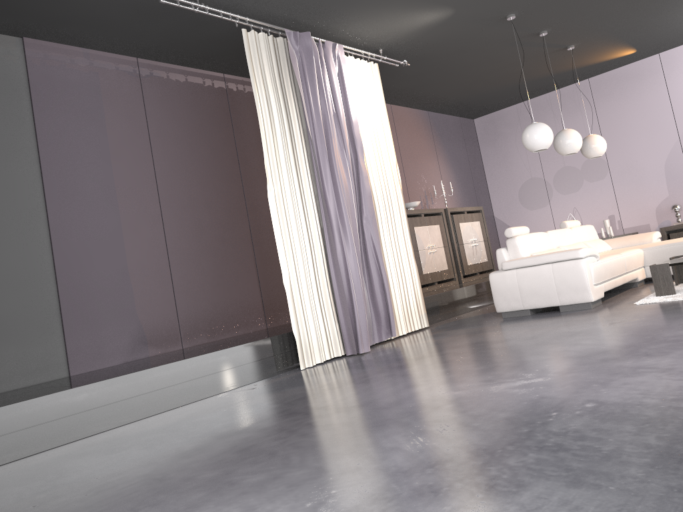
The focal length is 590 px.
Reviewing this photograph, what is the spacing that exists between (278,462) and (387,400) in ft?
2.87

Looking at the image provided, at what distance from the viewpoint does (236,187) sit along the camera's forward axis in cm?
604

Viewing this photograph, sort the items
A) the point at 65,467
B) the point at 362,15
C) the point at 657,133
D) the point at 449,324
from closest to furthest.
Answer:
the point at 65,467, the point at 362,15, the point at 449,324, the point at 657,133

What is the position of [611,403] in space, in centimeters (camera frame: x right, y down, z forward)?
(101, 66, 221)

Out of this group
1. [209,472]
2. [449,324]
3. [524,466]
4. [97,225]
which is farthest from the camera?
[449,324]

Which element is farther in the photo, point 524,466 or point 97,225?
point 97,225

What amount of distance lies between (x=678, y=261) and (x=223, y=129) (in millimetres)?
4418

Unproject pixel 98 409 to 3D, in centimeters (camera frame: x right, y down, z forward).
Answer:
(-147, 110, 357)

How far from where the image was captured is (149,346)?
4986mm

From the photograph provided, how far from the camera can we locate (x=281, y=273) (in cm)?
627

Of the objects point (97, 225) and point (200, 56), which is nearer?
point (97, 225)

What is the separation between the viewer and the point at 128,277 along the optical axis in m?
4.97

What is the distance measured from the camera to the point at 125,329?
4.86 metres

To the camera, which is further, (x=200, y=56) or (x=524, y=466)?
(x=200, y=56)

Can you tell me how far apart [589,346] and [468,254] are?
5.08 m

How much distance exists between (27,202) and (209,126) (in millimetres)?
1965

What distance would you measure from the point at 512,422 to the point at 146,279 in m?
3.72

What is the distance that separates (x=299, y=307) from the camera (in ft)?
15.6

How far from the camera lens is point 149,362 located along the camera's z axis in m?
4.39

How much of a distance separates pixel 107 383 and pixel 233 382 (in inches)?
37.9

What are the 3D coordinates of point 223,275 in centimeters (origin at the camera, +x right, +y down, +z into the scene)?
(-114, 47, 570)

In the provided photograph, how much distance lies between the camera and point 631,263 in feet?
20.0

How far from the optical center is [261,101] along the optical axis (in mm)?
4924
